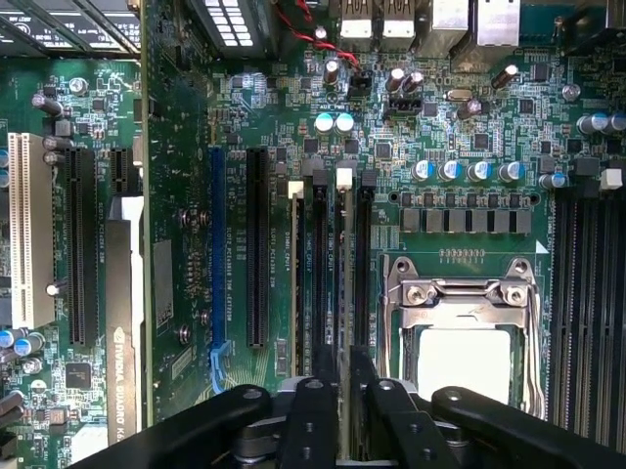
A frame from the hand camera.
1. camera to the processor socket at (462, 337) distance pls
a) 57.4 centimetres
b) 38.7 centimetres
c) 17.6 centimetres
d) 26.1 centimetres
c)
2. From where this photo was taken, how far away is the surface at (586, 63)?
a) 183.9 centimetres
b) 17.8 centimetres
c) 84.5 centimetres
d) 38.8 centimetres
b)
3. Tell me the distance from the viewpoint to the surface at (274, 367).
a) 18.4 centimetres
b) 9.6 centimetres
a)
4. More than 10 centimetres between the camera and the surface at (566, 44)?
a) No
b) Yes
b)
